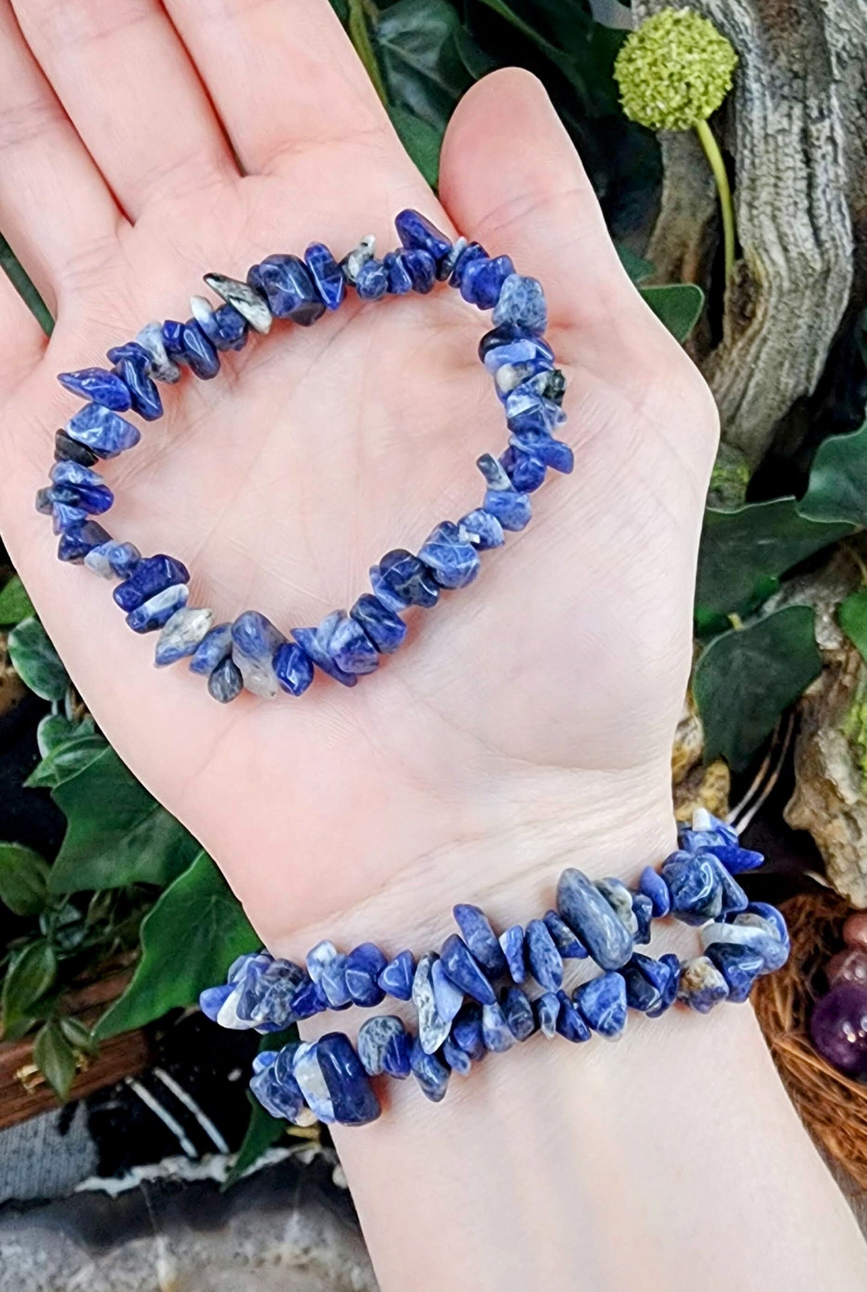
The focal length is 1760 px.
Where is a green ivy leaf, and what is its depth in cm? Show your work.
Location: (182, 947)
Edges: (102, 1039), (226, 884)
Size in the image = √((226 - 102)² + (1039 - 884)²) = 198 px
Physical size ≈ 3.3 cm
Distance = focal length × physical size / size in the image = 1760 × 3.3 / 198 = 29.3 cm
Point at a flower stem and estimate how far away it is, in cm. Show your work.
Location: (721, 190)
Edges: (705, 122), (730, 281)
Size in the image = √((730 - 705)² + (281 - 122)²) = 161 px
Physical size ≈ 2.6 cm
Distance = focal length × physical size / size in the image = 1760 × 2.6 / 161 = 28.4 cm
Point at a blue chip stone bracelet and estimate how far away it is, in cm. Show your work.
Location: (500, 981)
Edges: (261, 1052), (765, 904)
Size in the image = √((765 - 261)² + (1052 - 904)²) = 525 px
Physical size ≈ 6.9 cm
Distance = focal length × physical size / size in the image = 1760 × 6.9 / 525 = 23.1 cm
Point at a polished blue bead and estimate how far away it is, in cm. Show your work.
Location: (593, 920)
Edges: (562, 874), (623, 964)
Size in the image = √((623 - 562)² + (964 - 874)²) = 109 px
Physical size ≈ 1.4 cm
Distance = focal length × physical size / size in the image = 1760 × 1.4 / 109 = 22.6 cm
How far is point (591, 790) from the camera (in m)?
0.24
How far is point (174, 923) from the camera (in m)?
0.29
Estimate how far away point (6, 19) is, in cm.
27.7
